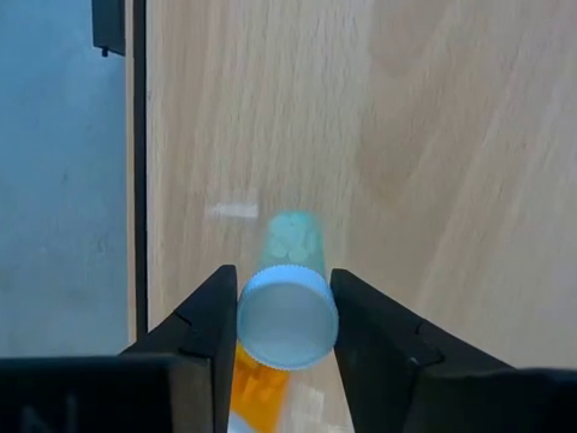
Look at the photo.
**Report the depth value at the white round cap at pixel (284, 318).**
The camera is 9.2 centimetres from the white round cap at pixel (284, 318).

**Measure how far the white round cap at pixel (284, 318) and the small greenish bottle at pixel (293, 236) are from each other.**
Best guess: 6.7 centimetres.

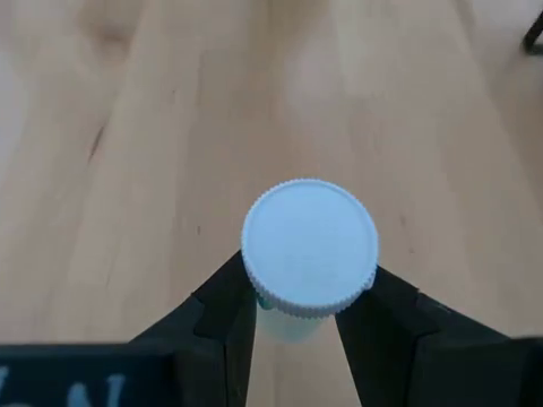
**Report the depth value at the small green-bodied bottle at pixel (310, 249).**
The camera is 7.0 centimetres from the small green-bodied bottle at pixel (310, 249).

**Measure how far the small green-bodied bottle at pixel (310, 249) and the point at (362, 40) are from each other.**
Best guess: 23.8 centimetres.

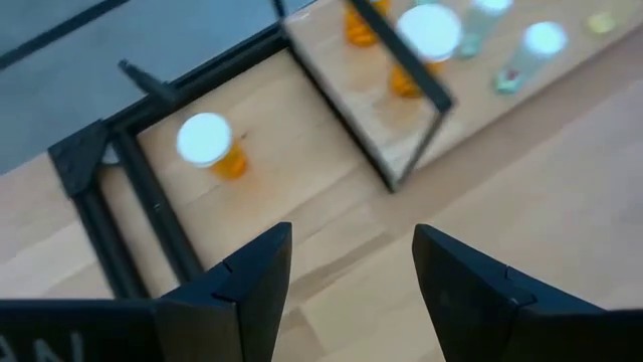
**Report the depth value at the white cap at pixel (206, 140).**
The camera is 26.8 centimetres from the white cap at pixel (206, 140).

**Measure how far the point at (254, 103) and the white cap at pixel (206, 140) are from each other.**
Best guess: 9.8 centimetres.

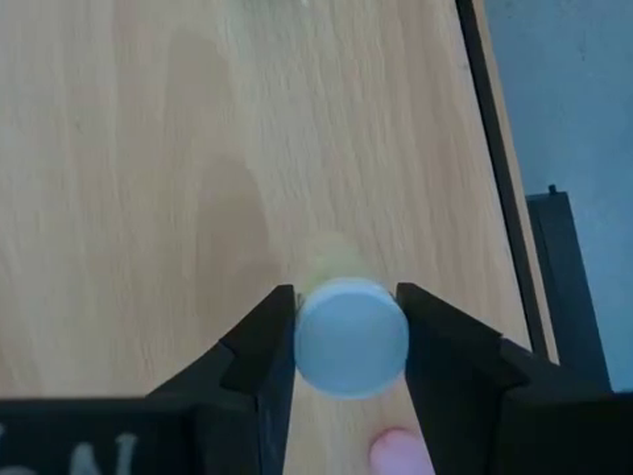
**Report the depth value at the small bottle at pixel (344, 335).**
The camera is 8.8 centimetres from the small bottle at pixel (344, 335).

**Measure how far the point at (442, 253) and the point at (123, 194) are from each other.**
Best guess: 12.5 centimetres.

